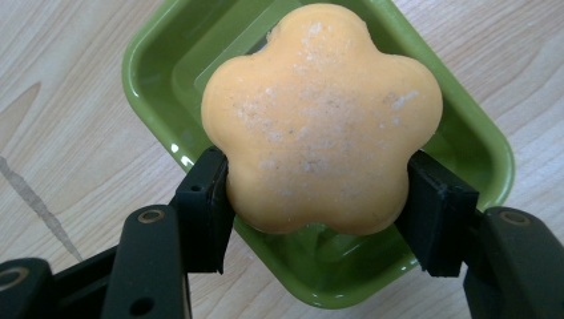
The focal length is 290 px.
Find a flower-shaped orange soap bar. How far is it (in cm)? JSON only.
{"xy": [322, 108], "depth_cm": 6.8}
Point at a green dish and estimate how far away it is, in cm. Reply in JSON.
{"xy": [331, 267], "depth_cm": 12.3}
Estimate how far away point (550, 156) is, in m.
0.121
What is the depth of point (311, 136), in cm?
6.9
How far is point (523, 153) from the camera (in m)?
0.123
